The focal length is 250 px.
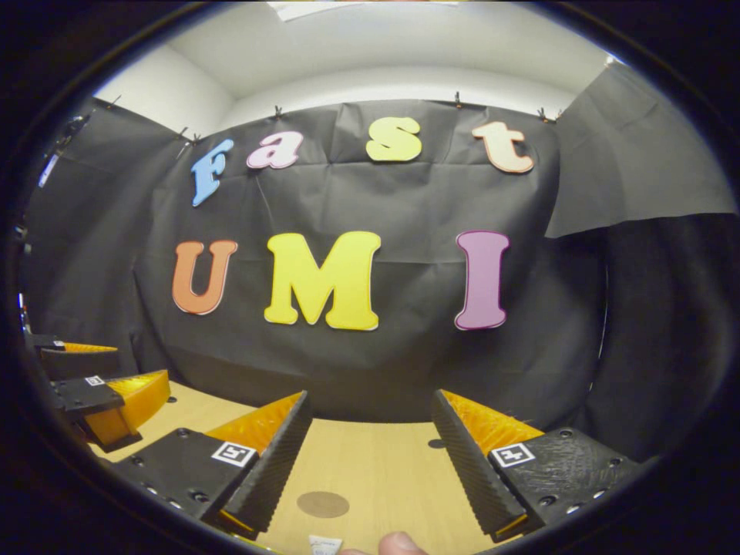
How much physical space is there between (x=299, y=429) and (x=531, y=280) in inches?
29.01

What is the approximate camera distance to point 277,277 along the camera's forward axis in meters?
0.692

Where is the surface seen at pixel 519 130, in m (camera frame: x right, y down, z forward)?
(0.647, -0.744, 0.748)

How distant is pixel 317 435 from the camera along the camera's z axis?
1.789 ft

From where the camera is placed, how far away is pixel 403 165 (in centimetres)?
75.9

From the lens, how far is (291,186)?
760 millimetres

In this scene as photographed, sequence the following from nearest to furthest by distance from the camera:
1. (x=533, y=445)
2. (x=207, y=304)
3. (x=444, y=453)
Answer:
(x=533, y=445) → (x=444, y=453) → (x=207, y=304)

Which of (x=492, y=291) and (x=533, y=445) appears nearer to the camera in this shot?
(x=533, y=445)

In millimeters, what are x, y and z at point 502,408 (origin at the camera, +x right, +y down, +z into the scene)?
(400, 452, 570)

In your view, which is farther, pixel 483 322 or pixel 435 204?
pixel 435 204

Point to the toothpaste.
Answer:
(325, 544)

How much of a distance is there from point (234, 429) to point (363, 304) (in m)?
0.577

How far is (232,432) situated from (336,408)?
67.1cm

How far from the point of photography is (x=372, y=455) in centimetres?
46.0

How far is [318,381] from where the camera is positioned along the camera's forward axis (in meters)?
0.637

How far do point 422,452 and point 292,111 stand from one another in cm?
152.6

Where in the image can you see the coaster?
[323,504]

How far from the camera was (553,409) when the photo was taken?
515 mm

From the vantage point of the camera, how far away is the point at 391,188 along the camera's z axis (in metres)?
0.744
